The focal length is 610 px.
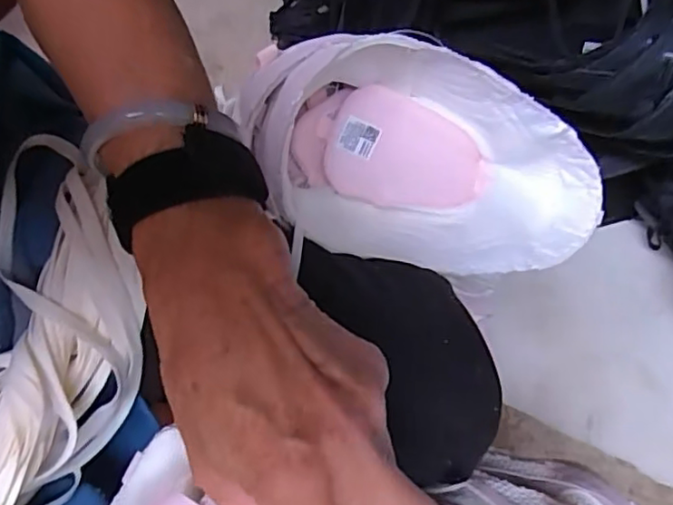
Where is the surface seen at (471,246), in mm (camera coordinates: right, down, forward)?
(87, -5, 398)

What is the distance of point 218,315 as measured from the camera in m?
0.220

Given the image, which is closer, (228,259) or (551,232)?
(228,259)

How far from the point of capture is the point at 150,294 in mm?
224

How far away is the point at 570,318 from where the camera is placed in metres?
0.763

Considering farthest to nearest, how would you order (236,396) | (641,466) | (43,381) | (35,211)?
(641,466) > (35,211) > (43,381) > (236,396)

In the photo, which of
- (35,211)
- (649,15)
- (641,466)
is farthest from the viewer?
(641,466)

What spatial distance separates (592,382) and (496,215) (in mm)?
423

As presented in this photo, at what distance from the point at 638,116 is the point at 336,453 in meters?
0.543

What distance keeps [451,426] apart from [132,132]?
0.213 meters

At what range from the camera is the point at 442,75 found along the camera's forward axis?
392 millimetres

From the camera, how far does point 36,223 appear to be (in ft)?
1.094

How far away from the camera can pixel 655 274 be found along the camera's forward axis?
76.1 cm

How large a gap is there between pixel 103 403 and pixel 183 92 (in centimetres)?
17.9

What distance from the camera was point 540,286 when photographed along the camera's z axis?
76.4 centimetres

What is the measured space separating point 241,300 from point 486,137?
25.2 cm

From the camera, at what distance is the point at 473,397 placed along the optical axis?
31.5 centimetres

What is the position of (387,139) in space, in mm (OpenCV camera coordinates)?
(35, -79, 420)

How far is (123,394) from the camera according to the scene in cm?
33.3

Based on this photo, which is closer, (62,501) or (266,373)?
(266,373)

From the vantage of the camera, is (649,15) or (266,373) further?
(649,15)

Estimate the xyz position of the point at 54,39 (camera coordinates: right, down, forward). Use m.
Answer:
(-0.118, -0.089, 0.248)

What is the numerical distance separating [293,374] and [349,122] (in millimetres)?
243
